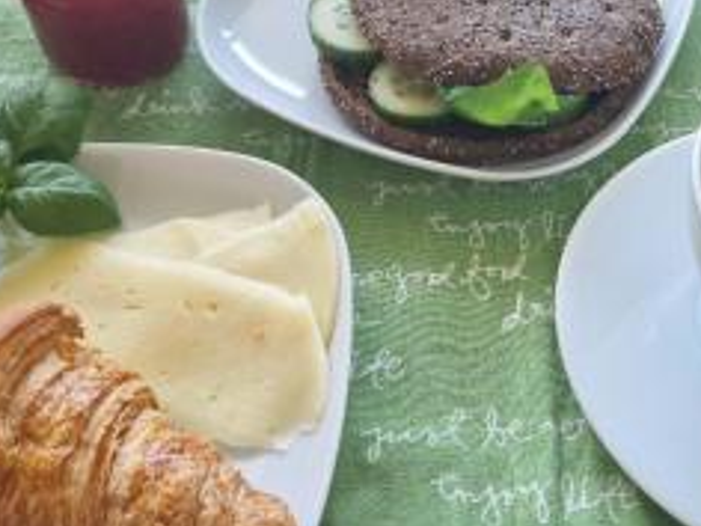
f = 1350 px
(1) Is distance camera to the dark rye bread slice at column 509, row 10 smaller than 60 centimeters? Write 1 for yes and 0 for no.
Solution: 1
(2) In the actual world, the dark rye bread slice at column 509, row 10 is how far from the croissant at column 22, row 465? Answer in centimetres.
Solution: 21.4 centimeters
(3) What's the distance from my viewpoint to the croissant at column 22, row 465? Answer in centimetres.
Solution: 33.2 centimeters
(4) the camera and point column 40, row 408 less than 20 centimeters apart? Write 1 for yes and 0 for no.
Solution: 0
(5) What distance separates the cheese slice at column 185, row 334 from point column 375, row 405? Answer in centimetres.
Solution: 5.8 centimeters
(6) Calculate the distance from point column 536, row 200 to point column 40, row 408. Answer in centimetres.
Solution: 17.1 centimeters
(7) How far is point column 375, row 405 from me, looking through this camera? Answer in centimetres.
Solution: 38.4 centimeters
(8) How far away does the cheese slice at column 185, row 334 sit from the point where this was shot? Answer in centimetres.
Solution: 38.6 centimeters
